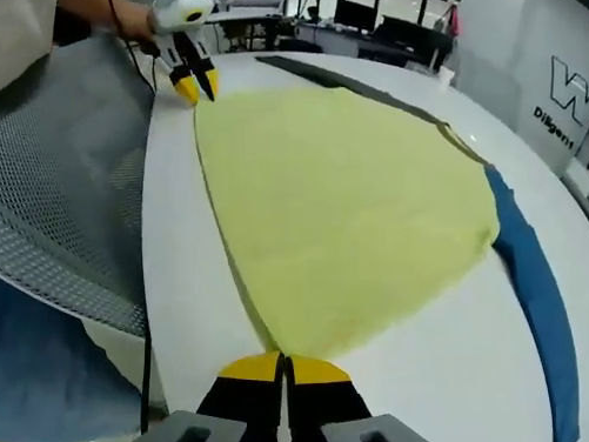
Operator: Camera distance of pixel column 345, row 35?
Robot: Around 184.8 cm
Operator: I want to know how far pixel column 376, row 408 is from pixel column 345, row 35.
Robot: Around 259.0 cm
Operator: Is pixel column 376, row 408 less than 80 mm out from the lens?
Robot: Nope
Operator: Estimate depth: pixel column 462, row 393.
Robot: Around 10.6 cm
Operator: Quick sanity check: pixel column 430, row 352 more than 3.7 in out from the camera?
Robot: Yep
